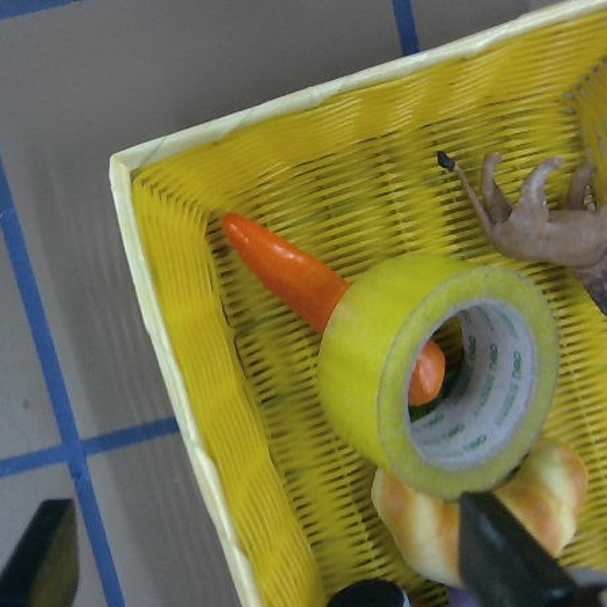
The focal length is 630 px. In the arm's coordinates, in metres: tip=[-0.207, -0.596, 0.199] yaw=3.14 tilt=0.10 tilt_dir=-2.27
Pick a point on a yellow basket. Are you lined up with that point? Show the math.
Yellow basket: pixel (189, 405)
Spot straight below the gripper: (221, 385)
Offset right in the picture ≈ -0.017 m
Offset up in the picture ≈ -0.003 m
Picture right, in the arm's axes = (cos(yaw), sin(yaw)) = (cos(3.14), sin(3.14)) = (-1.000, 0.002)
Picture up, in the arm's axes = (-sin(yaw), cos(yaw)) = (-0.002, -1.000)
Move = offset right × picture right + offset up × picture up = -0.017 × (-1.000, 0.002) + (-0.003) × (-0.002, -1.000) = (0.017, 0.003) m
Goal = tip + move = (-0.207, -0.596) + (0.017, 0.003) = (-0.190, -0.593) m
Length of the move = √(0.017² + 0.003²) = 0.017 m
Lined up (within 0.02 m)? 0.017 < 0.02, so yes
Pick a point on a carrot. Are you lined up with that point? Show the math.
Carrot: pixel (289, 268)
Spot straight below the gripper: (221, 385)
Offset right in the picture ≈ 0.036 m
Offset up in the picture ≈ 0.058 m
Picture right, in the arm's axes = (cos(yaw), sin(yaw)) = (cos(3.14), sin(3.14)) = (-1.000, 0.002)
Picture up, in the arm's axes = (-sin(yaw), cos(yaw)) = (-0.002, -1.000)
Move = offset right × picture right + offset up × picture up = 0.036 × (-1.000, 0.002) + 0.058 × (-0.002, -1.000) = (-0.036, -0.058) m
Goal = tip + move = (-0.207, -0.596) + (-0.036, -0.058) = (-0.243, -0.654) m
Length of the move = √((-0.036)² + (-0.058)²) = 0.068 m
Lined up (within 0.02 m)? 0.068 ≥ 0.02, so no
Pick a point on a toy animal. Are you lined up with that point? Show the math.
Toy animal: pixel (560, 221)
Spot straight below the gripper: (221, 385)
Offset right in the picture ≈ 0.177 m
Offset up in the picture ≈ 0.079 m
Picture right, in the arm's axes = (cos(yaw), sin(yaw)) = (cos(3.14), sin(3.14)) = (-1.000, 0.002)
Picture up, in the arm's axes = (-sin(yaw), cos(yaw)) = (-0.002, -1.000)
Move = offset right × picture right + offset up × picture up = 0.177 × (-1.000, 0.002) + 0.079 × (-0.002, -1.000) = (-0.177, -0.079) m
Goal = tip + move = (-0.207, -0.596) + (-0.177, -0.079) = (-0.384, -0.675) m
Length of the move = √((-0.177)² + (-0.079)²) = 0.194 m
Lined up (within 0.02 m)? 0.194 ≥ 0.02, so no
